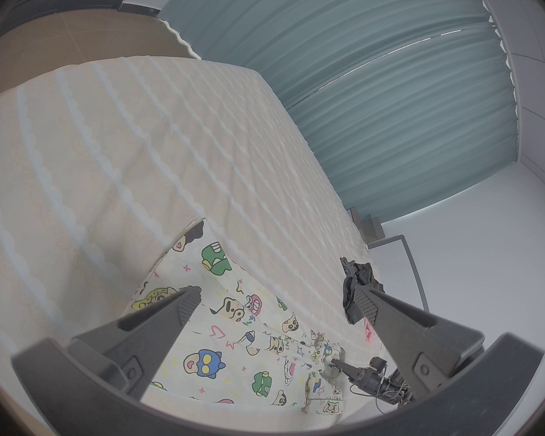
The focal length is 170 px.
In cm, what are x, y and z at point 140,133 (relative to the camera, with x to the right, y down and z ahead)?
(-21.3, -13.0, 20.2)

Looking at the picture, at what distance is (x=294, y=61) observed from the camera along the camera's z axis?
0.963 m

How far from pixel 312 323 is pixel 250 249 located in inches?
11.26

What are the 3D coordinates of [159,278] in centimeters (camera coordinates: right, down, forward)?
(-13.1, 7.1, 16.6)

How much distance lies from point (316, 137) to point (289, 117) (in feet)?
1.519

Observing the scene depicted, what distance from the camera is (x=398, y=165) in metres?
1.322

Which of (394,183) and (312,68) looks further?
(394,183)

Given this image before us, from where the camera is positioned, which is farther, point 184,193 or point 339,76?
point 339,76

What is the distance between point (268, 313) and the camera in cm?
29.2

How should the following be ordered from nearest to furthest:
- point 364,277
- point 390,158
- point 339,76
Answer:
point 364,277 < point 339,76 < point 390,158

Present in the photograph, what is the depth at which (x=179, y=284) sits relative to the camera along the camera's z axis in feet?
0.576

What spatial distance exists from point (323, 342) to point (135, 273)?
1.485 feet

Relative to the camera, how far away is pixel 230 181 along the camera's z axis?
1.139 feet

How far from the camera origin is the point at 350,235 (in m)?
1.173

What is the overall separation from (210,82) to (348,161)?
4.592ft

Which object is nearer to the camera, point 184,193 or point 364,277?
point 184,193

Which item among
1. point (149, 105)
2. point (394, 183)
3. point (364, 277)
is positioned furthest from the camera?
point (394, 183)

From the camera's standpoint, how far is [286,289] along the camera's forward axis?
373mm

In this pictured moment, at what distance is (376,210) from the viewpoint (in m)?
1.778

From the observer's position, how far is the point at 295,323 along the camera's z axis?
1.085 feet

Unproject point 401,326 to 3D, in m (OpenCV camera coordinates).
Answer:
(0.053, 0.047, 0.051)

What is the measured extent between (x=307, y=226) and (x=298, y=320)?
1.052 feet

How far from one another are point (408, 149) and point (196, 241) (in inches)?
71.42
